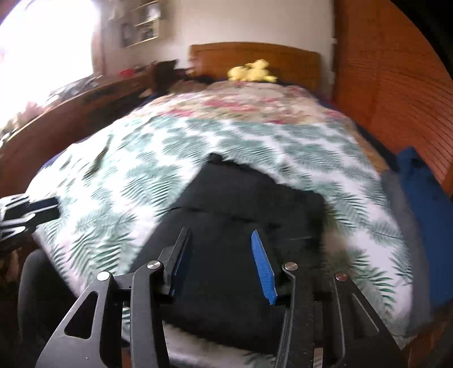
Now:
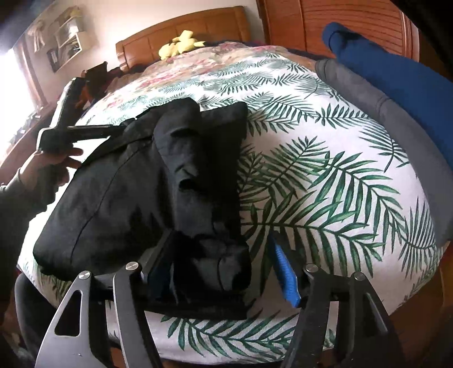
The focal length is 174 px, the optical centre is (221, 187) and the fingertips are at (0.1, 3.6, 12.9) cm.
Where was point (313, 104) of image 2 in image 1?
[370, 213]
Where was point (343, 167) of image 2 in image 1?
[372, 279]
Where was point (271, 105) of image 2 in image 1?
[340, 201]
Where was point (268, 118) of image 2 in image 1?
[336, 215]
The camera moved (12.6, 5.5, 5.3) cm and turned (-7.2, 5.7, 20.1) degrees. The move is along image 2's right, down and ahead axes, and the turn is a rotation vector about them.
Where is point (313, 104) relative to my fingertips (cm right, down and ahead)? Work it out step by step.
In image 1: (370, 213)
Lens distortion: too large to triangulate
Depth ≈ 24.3 cm
Right of the camera ≈ 15.8 cm
Down from the camera ≈ -14.3 cm
Offset = (right, down, depth) - fingertips = (15.8, -14.3, 24.3) - (0.1, 3.6, 12.9) = (15.7, -17.9, 11.4) cm
Between the fingers? no
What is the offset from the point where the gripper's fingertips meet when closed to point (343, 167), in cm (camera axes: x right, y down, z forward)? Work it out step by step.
In image 1: (372, 279)
Lens distortion: too large to triangulate
Depth ≈ 14.6 cm
Right of the camera ≈ 12.5 cm
Down from the camera ≈ -2.0 cm
Offset = (right, down, depth) - fingertips = (12.5, -2.0, 14.6) - (0.1, 3.6, 12.9) = (12.4, -5.6, 1.7) cm
Between the fingers? no
